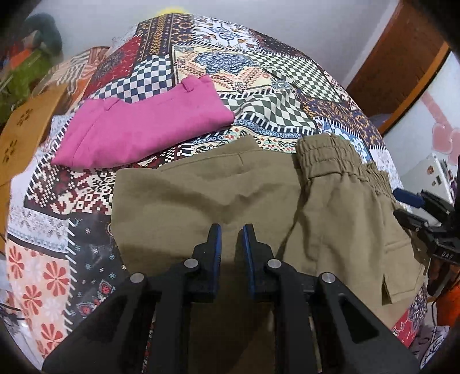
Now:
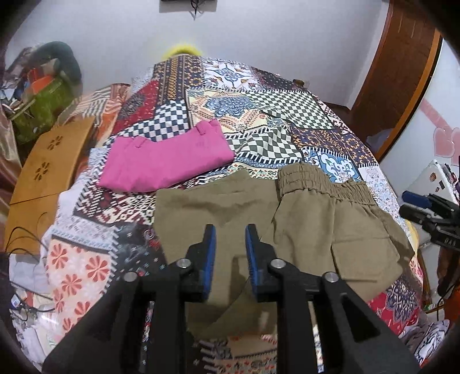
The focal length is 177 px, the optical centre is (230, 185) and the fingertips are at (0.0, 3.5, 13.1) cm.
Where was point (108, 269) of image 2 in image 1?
[68, 280]
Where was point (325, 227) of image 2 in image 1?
[376, 232]
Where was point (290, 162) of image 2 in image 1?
[304, 133]
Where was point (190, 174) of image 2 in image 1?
[171, 142]
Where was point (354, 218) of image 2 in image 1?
[389, 216]
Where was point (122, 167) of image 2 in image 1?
[85, 136]
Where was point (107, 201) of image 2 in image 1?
[63, 183]
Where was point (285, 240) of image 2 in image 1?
[325, 253]
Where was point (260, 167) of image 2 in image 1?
[268, 135]
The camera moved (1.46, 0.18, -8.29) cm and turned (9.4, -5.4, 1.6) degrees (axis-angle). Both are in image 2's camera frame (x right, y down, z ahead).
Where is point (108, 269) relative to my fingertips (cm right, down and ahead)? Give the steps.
Same point in image 1: (68, 280)
Lens distortion: too large to triangulate
Depth ~ 18.3 cm
Right of the camera ~ -17.2 cm
Down from the camera ~ 11.9 cm
From the fingertips = (right, down, depth) - fingertips = (-17.2, 11.9, 18.3) - (0.0, 3.5, 13.1) = (-17.2, 8.4, 5.2) cm
Between the fingers? no
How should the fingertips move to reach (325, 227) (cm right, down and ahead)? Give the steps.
Same point in image 1: (376, 232)
Lens distortion: too large to triangulate
Depth ~ 15.7 cm
Right of the camera ~ 9.6 cm
Down from the camera ~ 4.2 cm
From the fingertips = (right, down, depth) - fingertips = (9.6, 4.2, 15.7) - (0.0, 3.5, 13.1) = (9.6, 0.7, 2.6) cm
Between the fingers? no
